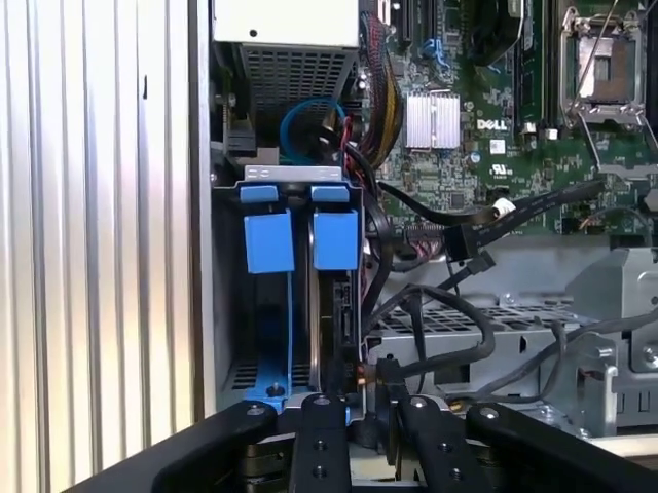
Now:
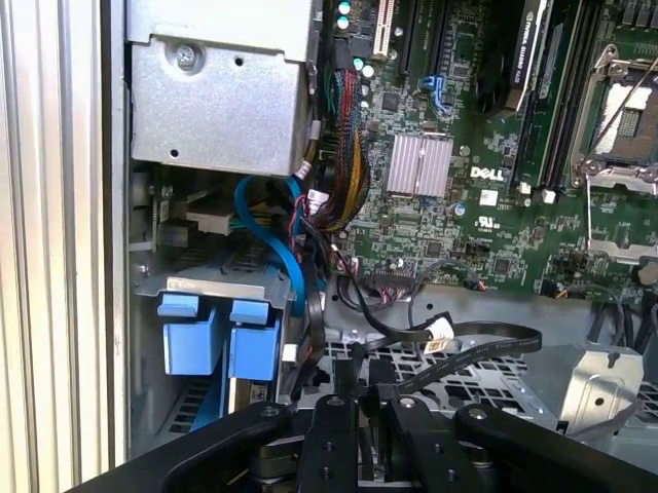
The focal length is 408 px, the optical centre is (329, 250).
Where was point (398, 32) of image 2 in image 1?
[396, 6]
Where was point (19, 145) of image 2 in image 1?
[41, 147]
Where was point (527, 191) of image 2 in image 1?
[533, 130]
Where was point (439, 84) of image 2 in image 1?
[439, 45]
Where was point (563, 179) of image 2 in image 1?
[559, 122]
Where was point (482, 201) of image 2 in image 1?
[493, 150]
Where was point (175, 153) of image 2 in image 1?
[254, 33]
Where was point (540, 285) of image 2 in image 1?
[560, 224]
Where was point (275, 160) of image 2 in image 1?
[345, 34]
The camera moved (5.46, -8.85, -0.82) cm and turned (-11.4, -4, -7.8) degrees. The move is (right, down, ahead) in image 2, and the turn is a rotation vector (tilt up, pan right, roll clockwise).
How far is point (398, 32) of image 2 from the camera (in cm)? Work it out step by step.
In image 1: (396, 6)
Lens distortion: small
Corrected for the turn = (396, 6) rotated by (11.4, 4, 7.8) degrees = (484, -111)
Shift in y = -111 - 32 = -143 px
Pixels from centre = -111 - 250 = -361 px
Depth = (focal length · move down - pixels from centre · move ahead) / shift = (408 · (-8.85) - (-361) · (-0.82)) / (-143) = (-3610.8 - 296.02) / (-143) = -3906.82 / (-143) = 27.3 cm
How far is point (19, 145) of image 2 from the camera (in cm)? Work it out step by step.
In image 1: (41, 147)
Lens distortion: small
Corrected for the turn = (41, 147) rotated by (11.4, 4, 7.8) degrees = (83, 23)
Shift in y = 23 - 145 = -122 px
Pixels from centre = 23 - 250 = -227 px
Depth = (focal length · move down - pixels from centre · move ahead) / shift = (408 · (-8.85) - (-227) · (-0.82)) / (-122) = (-3610.8 - 186.14) / (-122) = -3796.94 / (-122) = 31.1 cm
